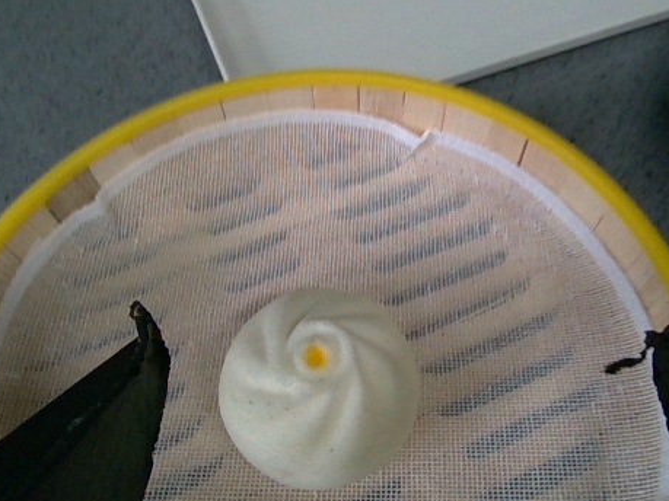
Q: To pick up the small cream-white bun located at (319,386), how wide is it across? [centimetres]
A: 5.4
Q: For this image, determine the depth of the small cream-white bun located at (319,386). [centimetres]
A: 14.7
